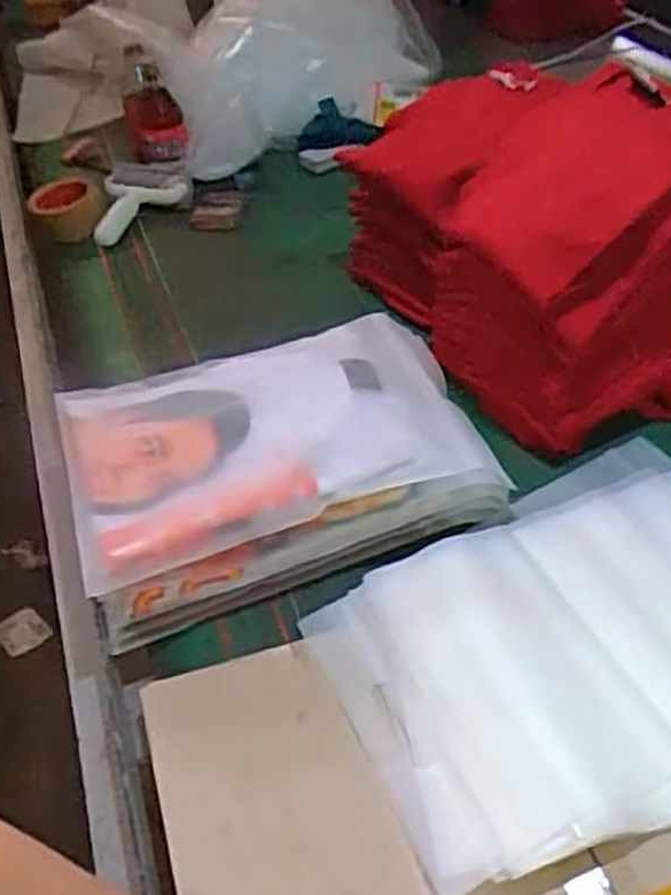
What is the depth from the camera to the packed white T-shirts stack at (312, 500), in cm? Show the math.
Edge pixels: (84, 593), (488, 446)
Physical size across the line of sight ~ 39.0 cm
Size in pixels = sqrt((488 - 84)**2 + (593 - 446)**2) = 430 px
Focal length ~ 870 px
Distance = focal length * physical size / size in pixels = 870 * 39.0 / 430 = 78.9 cm
